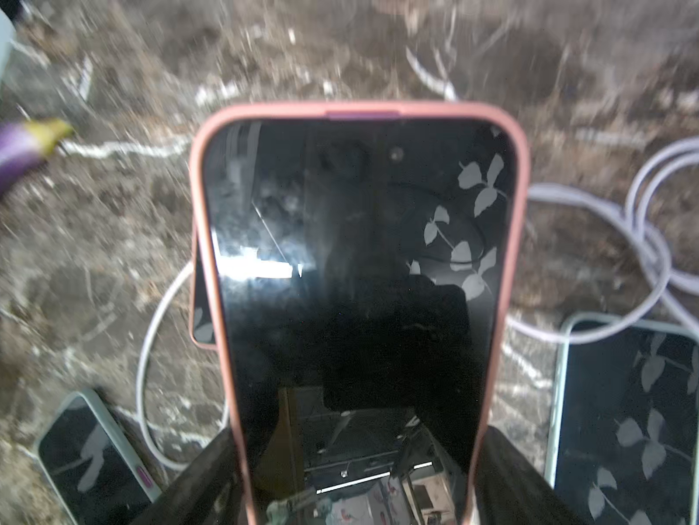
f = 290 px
Which of point (117, 409) and point (233, 399) is the camera farther from?
The more distant is point (117, 409).
What's the depth of point (450, 503) in this frame?
9.8 cm from the camera.
State how much farther from the camera point (589, 239) is than point (214, 486).
Approximately 12.3 cm.
